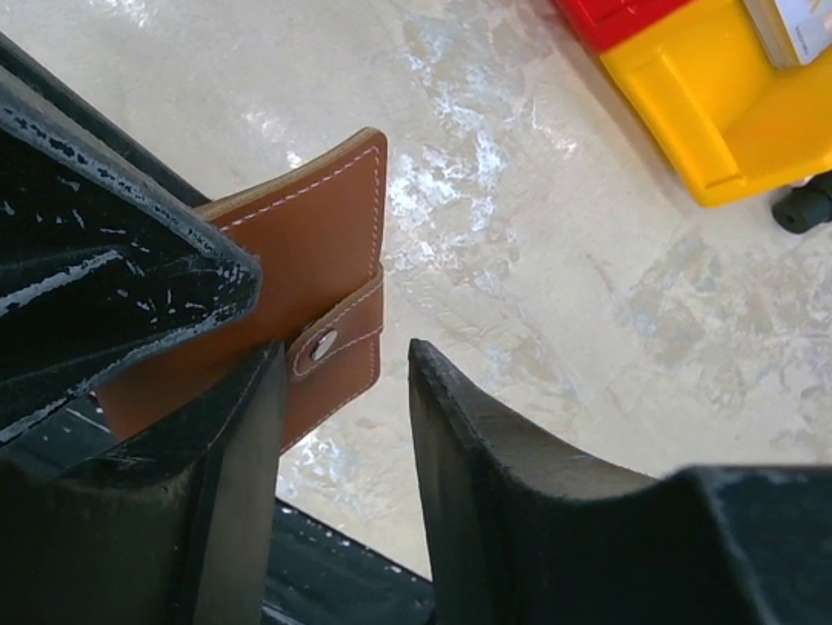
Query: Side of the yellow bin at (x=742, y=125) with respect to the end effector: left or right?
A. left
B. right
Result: B. right
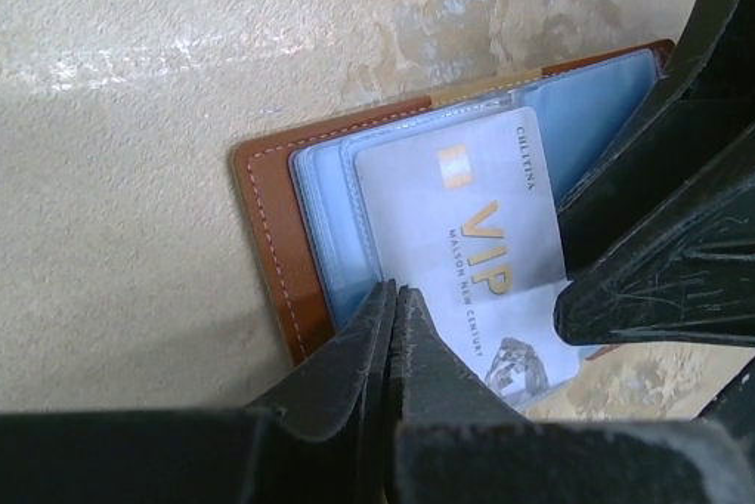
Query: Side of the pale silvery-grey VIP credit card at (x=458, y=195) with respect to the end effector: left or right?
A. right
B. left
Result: A. right
